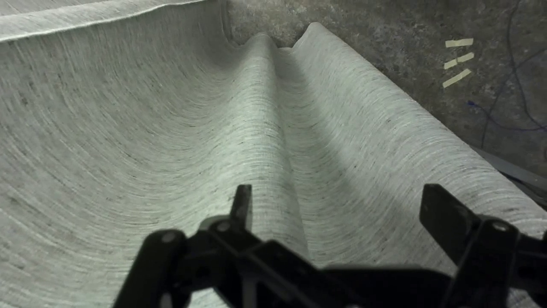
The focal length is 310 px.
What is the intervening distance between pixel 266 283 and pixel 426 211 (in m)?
0.103

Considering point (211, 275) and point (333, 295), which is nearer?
point (333, 295)

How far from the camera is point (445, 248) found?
0.136 metres

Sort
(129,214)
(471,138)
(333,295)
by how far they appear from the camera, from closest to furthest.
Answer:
(333,295) → (129,214) → (471,138)

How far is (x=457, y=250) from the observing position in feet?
0.421

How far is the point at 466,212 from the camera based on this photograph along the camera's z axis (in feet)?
0.415

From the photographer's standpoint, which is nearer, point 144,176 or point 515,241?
point 515,241

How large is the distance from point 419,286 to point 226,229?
0.065 m

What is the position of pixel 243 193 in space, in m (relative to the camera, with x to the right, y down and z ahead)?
(-0.014, 0.018, 0.144)

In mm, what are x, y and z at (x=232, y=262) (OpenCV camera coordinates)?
(-14, 35, 102)

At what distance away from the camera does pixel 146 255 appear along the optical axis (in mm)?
99

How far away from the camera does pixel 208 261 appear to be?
11.3 cm

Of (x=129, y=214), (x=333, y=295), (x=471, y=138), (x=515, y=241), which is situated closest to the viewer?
(x=333, y=295)

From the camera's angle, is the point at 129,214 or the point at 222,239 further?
the point at 129,214

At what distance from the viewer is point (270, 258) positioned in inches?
3.60

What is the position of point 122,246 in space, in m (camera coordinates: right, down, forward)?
(-0.107, 0.064, 0.220)

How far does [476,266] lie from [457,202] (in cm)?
5.2

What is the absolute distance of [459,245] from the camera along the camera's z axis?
5.02 inches

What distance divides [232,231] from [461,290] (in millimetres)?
71

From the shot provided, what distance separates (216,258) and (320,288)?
0.047 m

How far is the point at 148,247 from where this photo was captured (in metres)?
0.103

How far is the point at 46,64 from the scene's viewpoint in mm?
269

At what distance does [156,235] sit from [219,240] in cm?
2.2
